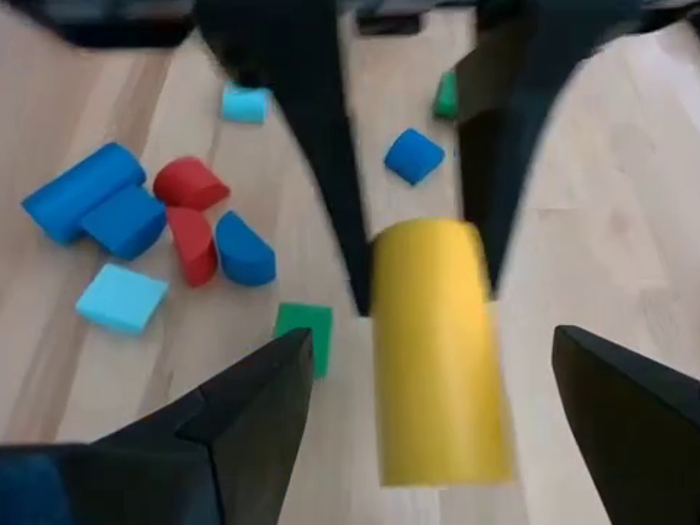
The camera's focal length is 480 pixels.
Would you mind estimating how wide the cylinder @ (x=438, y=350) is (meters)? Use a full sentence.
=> The cylinder @ (x=438, y=350) measures 0.028m across.
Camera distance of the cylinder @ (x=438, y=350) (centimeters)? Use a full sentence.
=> The distance from the camera to the cylinder @ (x=438, y=350) is 10.4cm.
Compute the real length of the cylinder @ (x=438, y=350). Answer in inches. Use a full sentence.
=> A ruler laid along the cylinder @ (x=438, y=350) would read about 2.4in.
